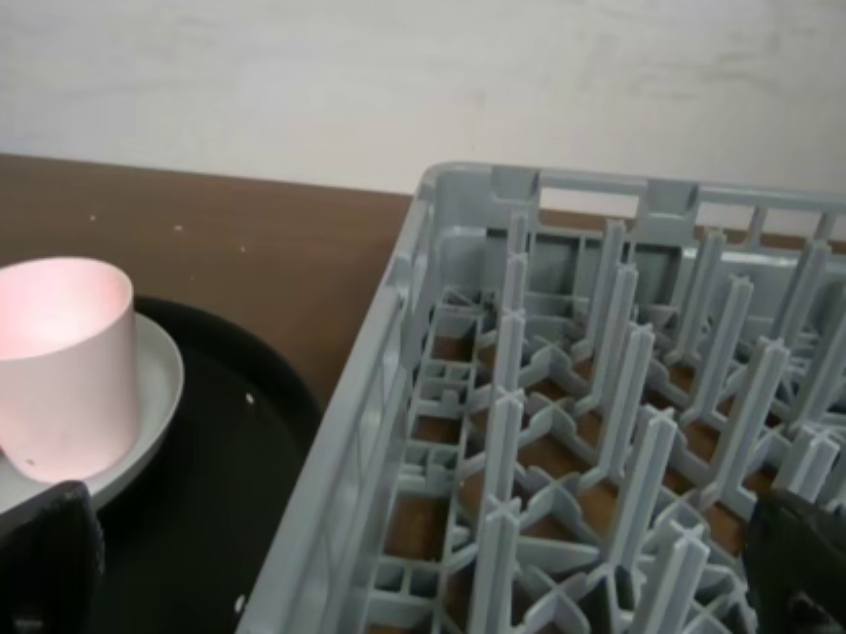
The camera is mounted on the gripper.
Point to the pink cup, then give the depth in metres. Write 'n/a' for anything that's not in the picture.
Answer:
(40, 360), 0.259 m
